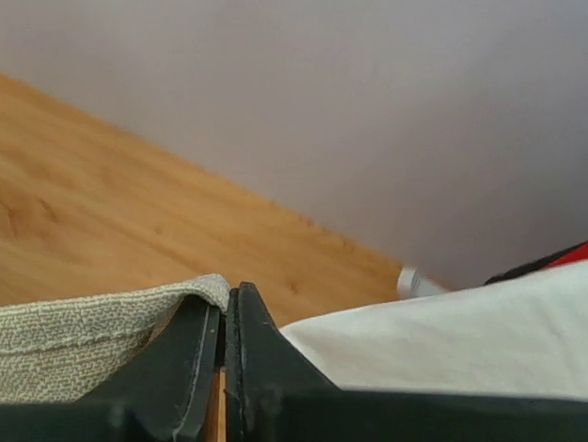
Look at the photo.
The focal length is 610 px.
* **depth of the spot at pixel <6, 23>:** 0.595 m
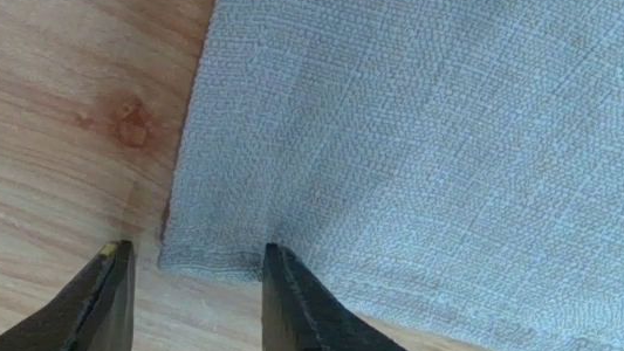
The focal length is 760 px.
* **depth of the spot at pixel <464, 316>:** 0.166 m
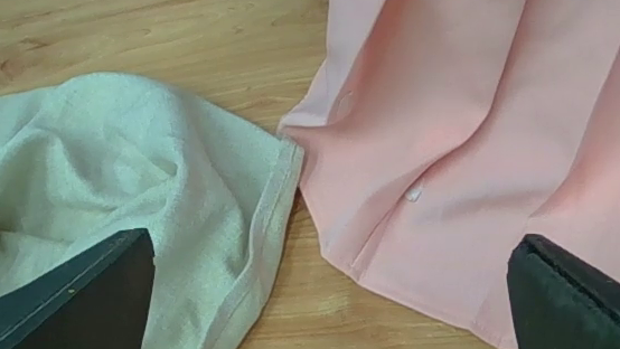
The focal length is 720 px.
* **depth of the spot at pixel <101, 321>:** 0.121 m
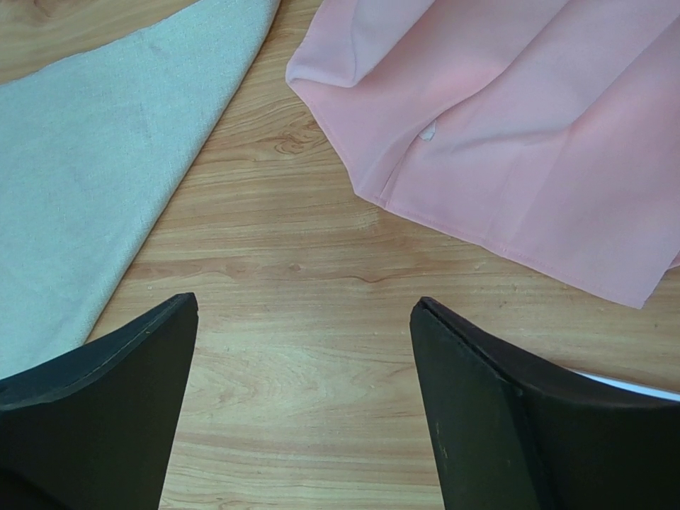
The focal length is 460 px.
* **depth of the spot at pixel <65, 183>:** 0.409 m
